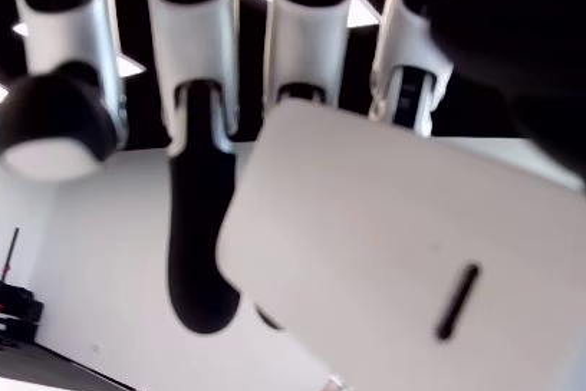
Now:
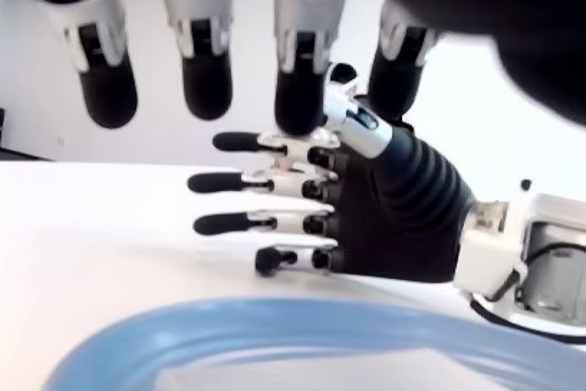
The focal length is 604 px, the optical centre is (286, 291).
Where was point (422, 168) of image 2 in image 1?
out of view
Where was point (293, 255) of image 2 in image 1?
out of view
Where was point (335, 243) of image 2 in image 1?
out of view
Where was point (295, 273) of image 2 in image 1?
out of view
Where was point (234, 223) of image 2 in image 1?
out of view
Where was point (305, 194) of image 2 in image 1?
out of view
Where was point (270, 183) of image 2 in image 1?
out of view
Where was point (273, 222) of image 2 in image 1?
out of view
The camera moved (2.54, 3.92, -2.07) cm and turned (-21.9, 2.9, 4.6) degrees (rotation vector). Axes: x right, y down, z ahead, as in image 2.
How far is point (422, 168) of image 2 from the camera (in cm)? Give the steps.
In image 1: out of view, so can't triangulate
Depth ≈ 24.2 cm
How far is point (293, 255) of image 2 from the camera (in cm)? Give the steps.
In image 1: out of view, so can't triangulate
Depth ≈ 30.9 cm
